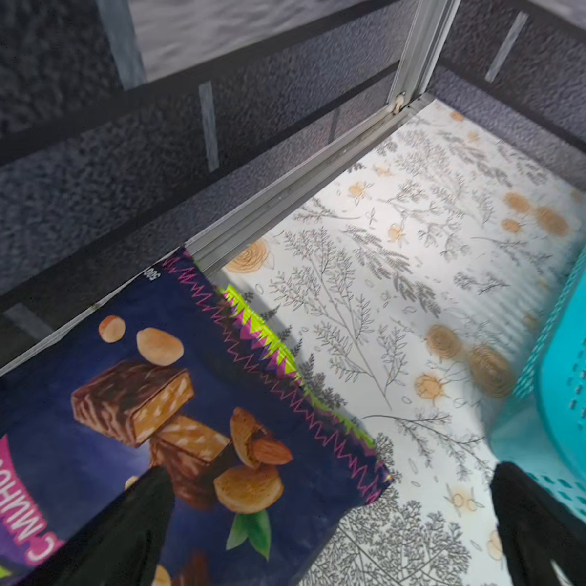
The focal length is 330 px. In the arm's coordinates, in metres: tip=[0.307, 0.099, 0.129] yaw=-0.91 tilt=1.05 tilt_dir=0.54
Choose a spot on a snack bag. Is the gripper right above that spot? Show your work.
Snack bag: pixel (108, 405)
Going straight down, the gripper lands at: (296, 493)
Gap right in the image ≈ -0.090 m
Gap up in the image ≈ 0.032 m
Image right, in the arm's axes = (cos(yaw), sin(yaw)) = (cos(-0.91), sin(-0.91)) = (0.614, -0.790)
Image up, in the arm's axes = (-sin(yaw), cos(yaw)) = (0.790, 0.614)
Move = gap right · image right + gap up · image up = -0.090 · (0.614, -0.790) + 0.032 · (0.790, 0.614) = (-0.030, 0.091) m
New position = tip + move = (0.307, 0.099) + (-0.030, 0.091) = (0.277, 0.190) m
Length of the move = √((-0.030)² + 0.091²) = 0.096 m
Lined up (within 0.02 m)? 0.096 ≥ 0.02, so no
